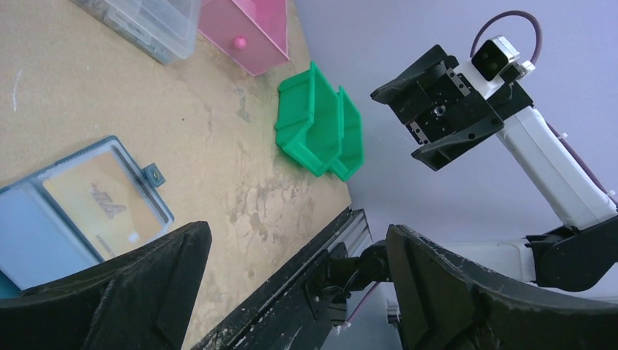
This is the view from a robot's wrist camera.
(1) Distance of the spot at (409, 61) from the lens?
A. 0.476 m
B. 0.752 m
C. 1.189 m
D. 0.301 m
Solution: B
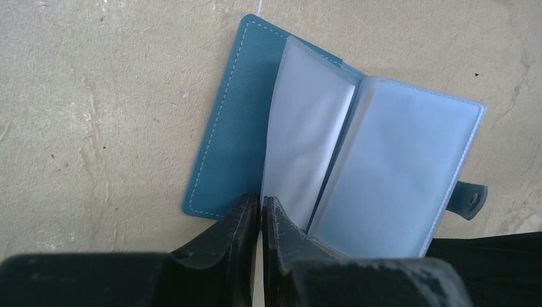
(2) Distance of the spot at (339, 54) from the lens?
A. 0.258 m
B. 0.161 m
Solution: B
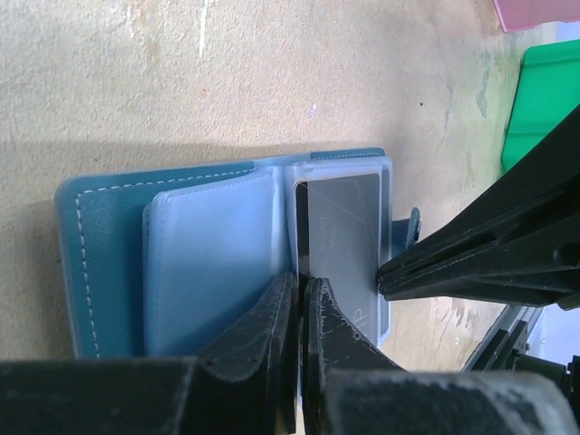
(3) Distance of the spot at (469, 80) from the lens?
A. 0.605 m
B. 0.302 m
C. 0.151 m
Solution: B
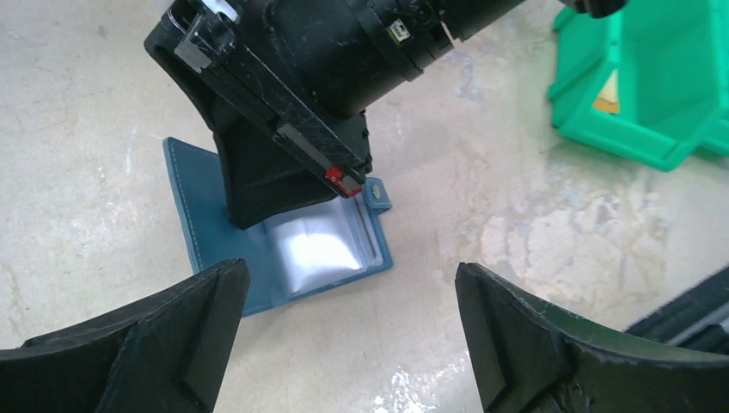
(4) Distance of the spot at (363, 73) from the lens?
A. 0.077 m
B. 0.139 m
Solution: B
